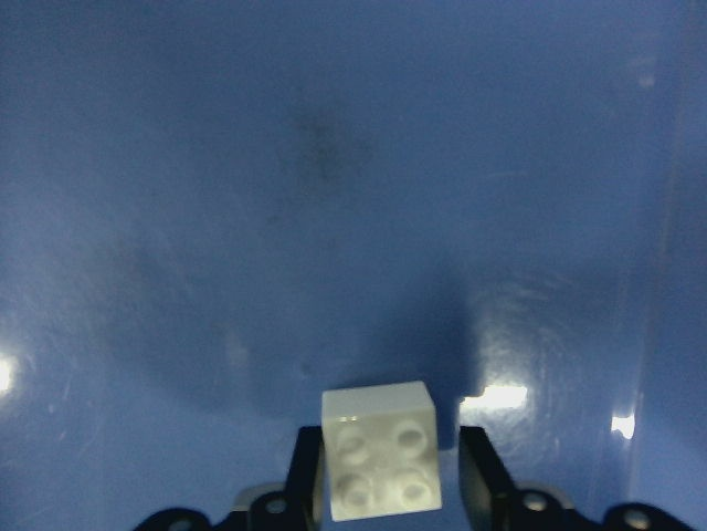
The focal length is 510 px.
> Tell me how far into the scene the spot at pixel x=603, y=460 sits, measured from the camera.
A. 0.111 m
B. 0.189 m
B
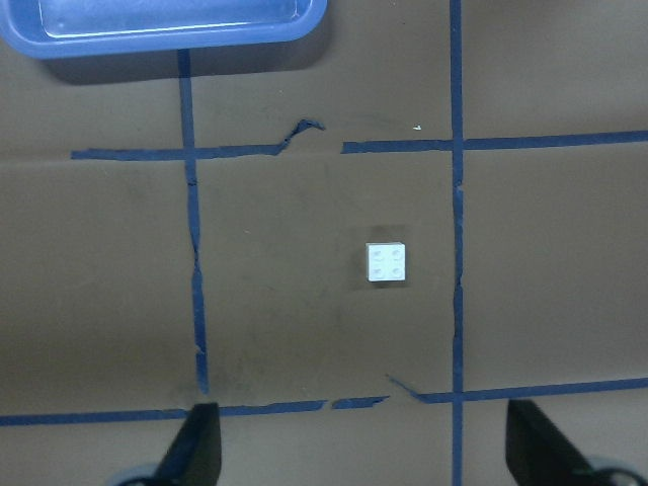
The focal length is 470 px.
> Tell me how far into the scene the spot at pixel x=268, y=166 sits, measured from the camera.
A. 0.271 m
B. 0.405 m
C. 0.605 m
B
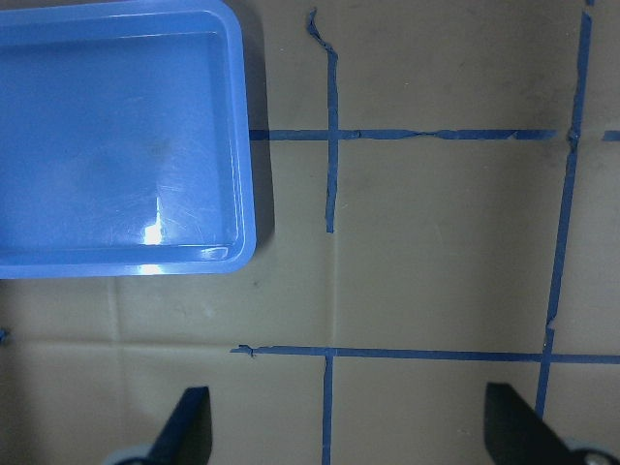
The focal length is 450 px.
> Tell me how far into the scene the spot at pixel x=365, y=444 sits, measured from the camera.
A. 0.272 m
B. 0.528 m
B
